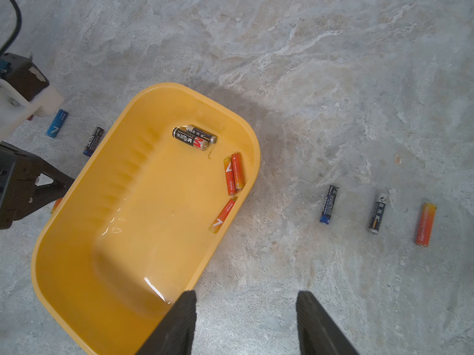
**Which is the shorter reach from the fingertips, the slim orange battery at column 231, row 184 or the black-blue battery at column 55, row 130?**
Pretty sure it's the slim orange battery.

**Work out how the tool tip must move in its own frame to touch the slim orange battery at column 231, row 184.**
It's 2.0 cm left, 3.0 cm down and 16.4 cm forward in the gripper's frame.

